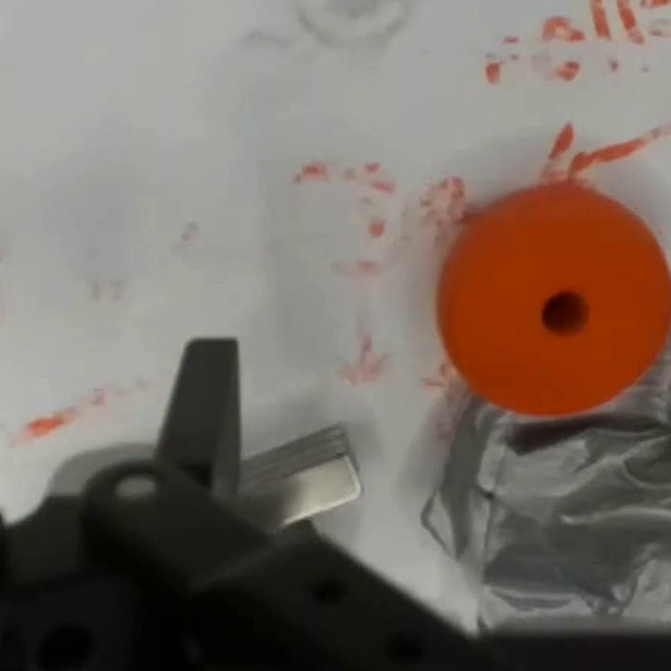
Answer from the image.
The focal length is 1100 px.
Measured across, the orange disc comes to 4 centimeters.
The orange disc sits 17 centimeters from the camera.
